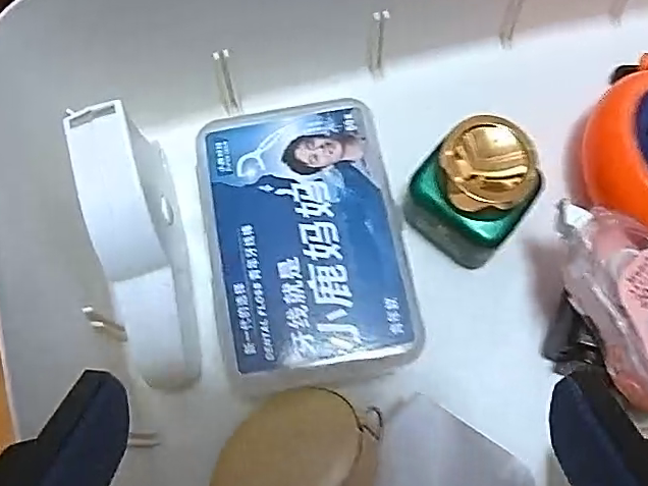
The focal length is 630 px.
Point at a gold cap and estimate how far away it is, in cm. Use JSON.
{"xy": [486, 159], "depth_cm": 18.3}
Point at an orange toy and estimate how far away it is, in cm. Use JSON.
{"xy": [645, 168], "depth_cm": 19.0}
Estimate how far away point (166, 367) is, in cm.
18.0
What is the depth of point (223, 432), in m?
0.19
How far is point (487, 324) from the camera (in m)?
0.21
